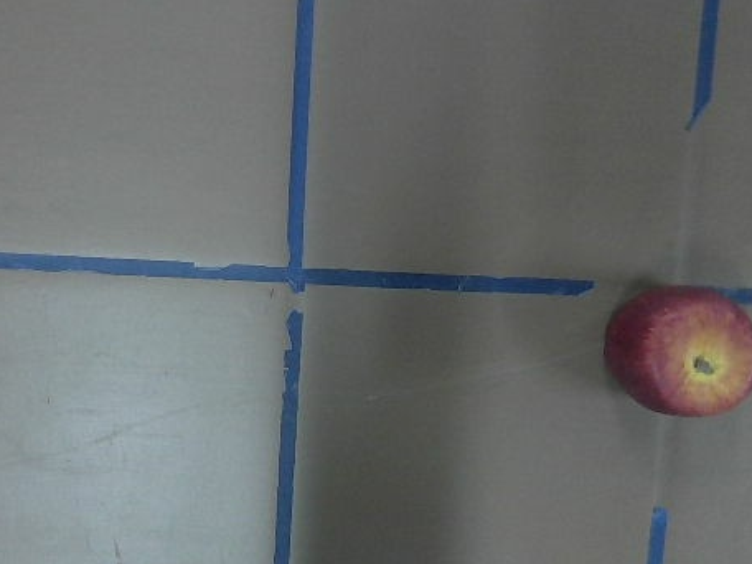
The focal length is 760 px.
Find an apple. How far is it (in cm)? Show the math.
Location: (683, 348)
Opposite edges: (683, 286), (683, 414)
Apparent span = 414 - 286 = 128 px
Actual span ≈ 7.2 cm
Depth = focal length × actual span / apparent span = 760 × 7.2 / 128 = 42.8 cm
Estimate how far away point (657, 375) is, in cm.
41.9
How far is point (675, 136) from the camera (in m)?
0.463
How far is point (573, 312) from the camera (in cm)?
47.4
